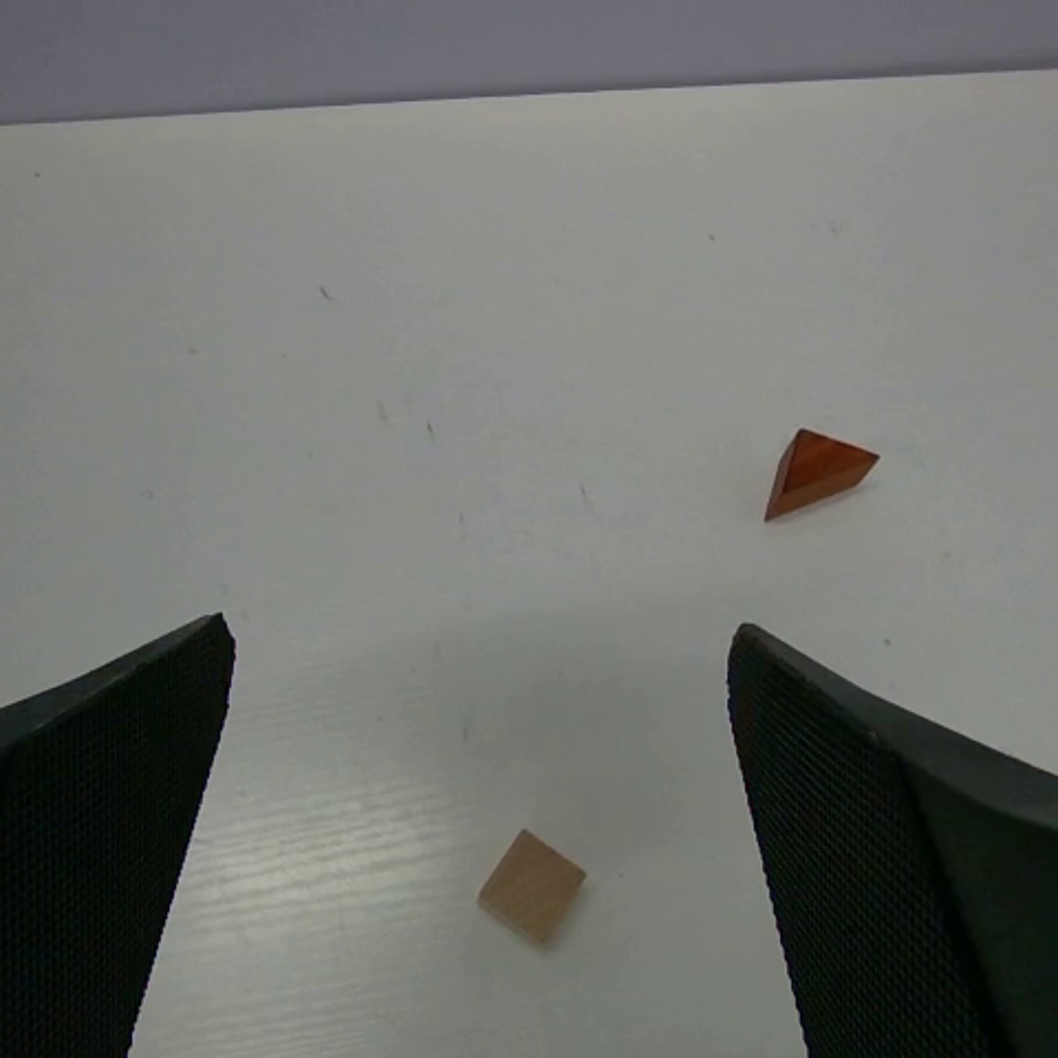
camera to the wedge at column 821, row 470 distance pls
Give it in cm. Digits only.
42.2
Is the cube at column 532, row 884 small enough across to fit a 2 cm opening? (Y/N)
N
